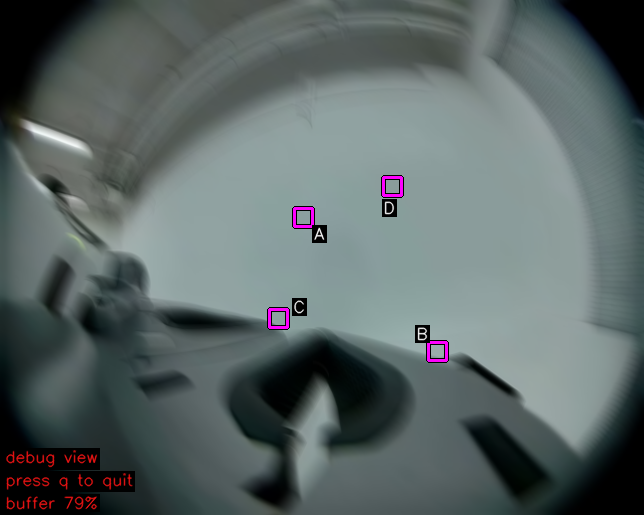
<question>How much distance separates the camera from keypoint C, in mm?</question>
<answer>The distance from the camera to keypoint C is 670 mm.</answer>
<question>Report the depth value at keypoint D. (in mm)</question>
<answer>From the viewpoint of this photo, keypoint D is 571 mm away.</answer>
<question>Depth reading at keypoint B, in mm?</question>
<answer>Keypoint B appears at a camera distance of 478 mm.</answer>
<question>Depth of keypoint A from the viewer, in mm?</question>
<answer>The range from the camera to keypoint A is 665 mm.</answer>
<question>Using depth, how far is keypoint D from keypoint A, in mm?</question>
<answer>The distance of keypoint D from keypoint A is about 409 mm.</answer>
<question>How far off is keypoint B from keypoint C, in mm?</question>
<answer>A string stretched from keypoint C to keypoint B would measure 709 mm.</answer>
